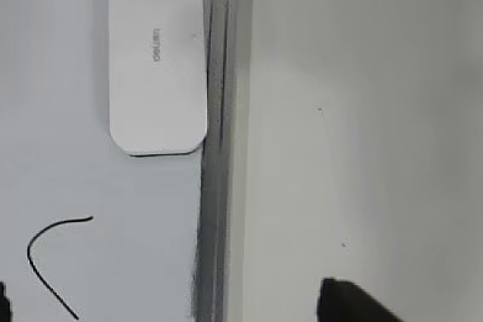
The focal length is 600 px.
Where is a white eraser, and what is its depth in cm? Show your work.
Position in the image: (157, 8)
Opposite edges: (109, 60), (204, 57)
Span in the image = √((204 - 109)² + (60 - 57)²) = 95 px
Real span ≈ 6.0 cm
Distance = focal length · real span / span in the image = 600 · 6.0 / 95 = 37.9 cm
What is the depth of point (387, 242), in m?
0.39
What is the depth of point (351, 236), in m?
0.39
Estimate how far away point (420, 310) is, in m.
0.38
